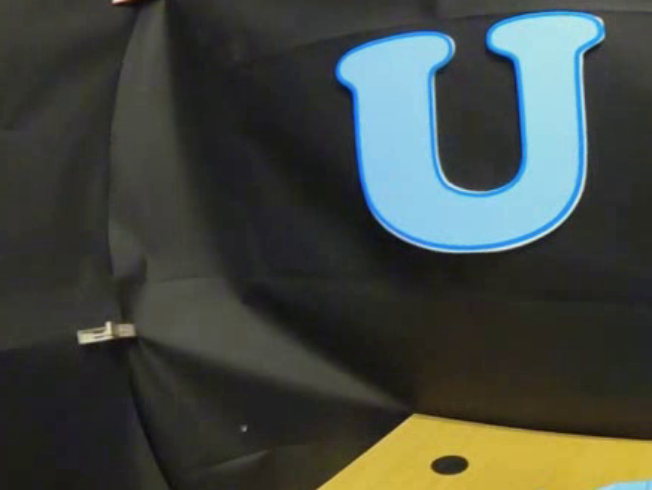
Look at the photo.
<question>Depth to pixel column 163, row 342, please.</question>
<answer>It's 73.3 cm away.</answer>
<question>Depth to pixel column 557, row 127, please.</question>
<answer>It's 44.9 cm away.</answer>
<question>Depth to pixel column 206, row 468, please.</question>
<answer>It's 72.8 cm away.</answer>
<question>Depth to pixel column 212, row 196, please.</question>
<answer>It's 75.2 cm away.</answer>
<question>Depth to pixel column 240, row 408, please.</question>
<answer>It's 74.5 cm away.</answer>
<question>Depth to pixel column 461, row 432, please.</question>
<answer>It's 62.5 cm away.</answer>
